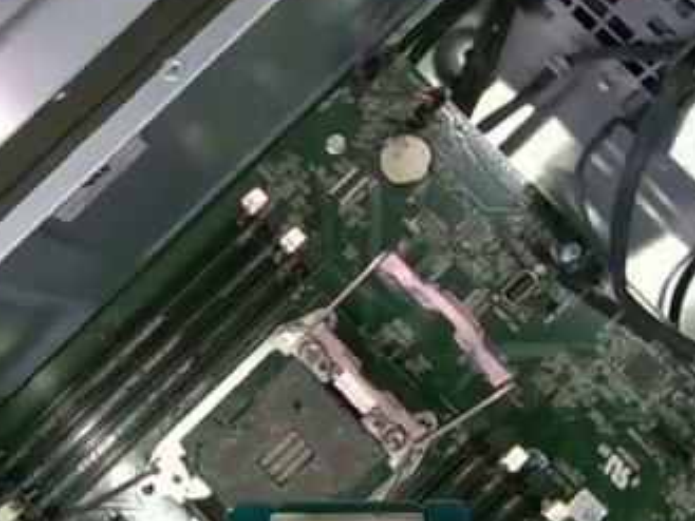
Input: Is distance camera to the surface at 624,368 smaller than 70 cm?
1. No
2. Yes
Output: 2.
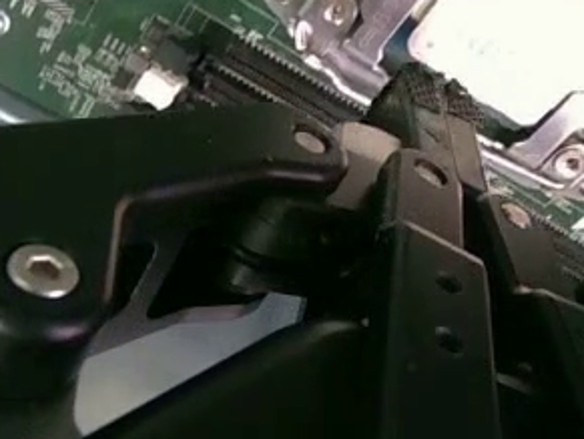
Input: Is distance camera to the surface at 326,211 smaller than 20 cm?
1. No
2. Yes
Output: 2.
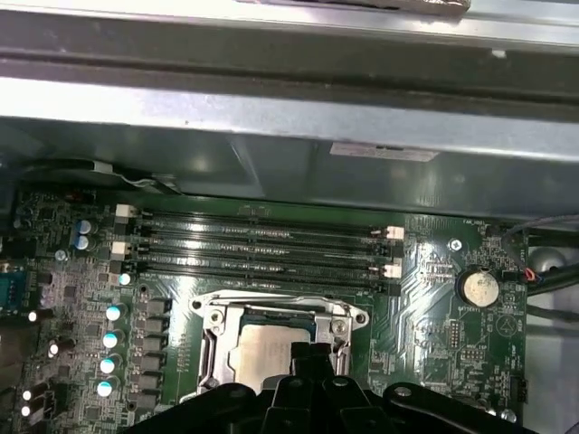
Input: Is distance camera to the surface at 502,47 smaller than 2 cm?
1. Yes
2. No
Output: 2.
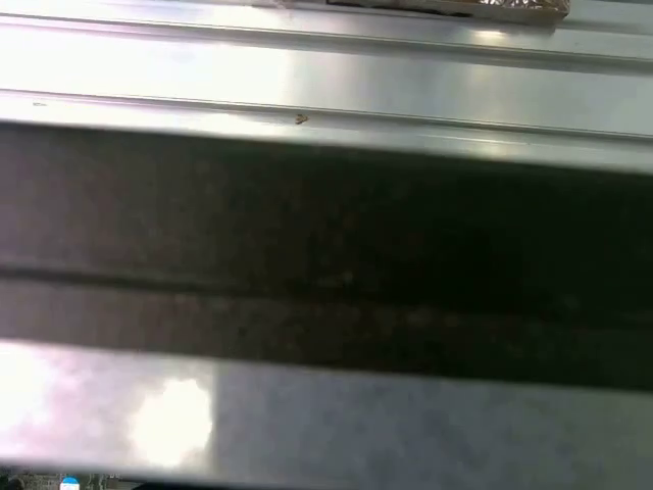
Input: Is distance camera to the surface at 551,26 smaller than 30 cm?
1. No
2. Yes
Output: 2.
